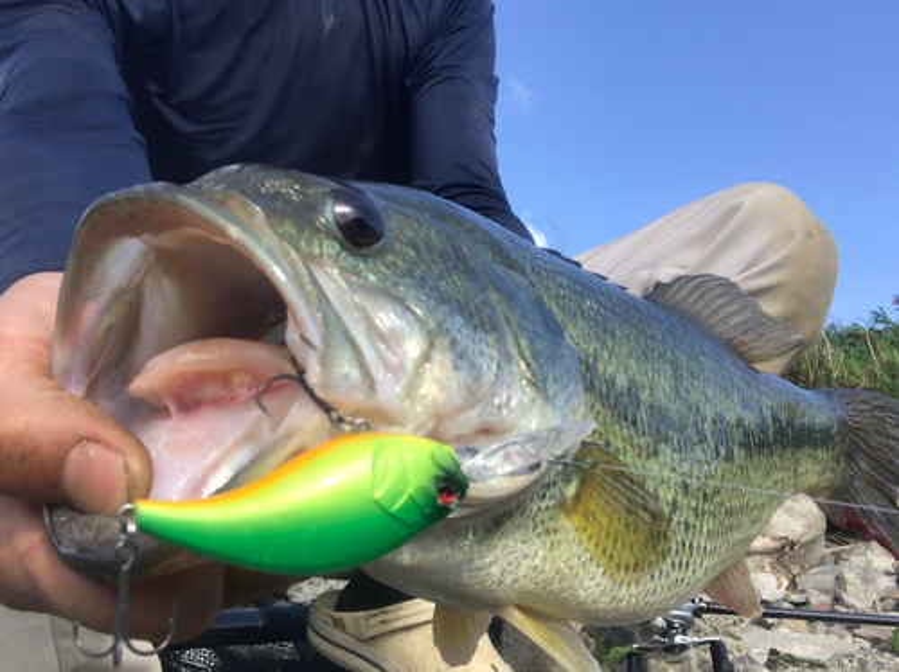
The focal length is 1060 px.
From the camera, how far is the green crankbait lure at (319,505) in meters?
0.204 m
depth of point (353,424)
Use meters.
0.221 m
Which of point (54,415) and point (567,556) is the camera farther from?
point (567,556)
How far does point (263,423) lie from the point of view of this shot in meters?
0.222 m
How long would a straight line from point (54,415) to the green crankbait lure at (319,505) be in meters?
0.062 m
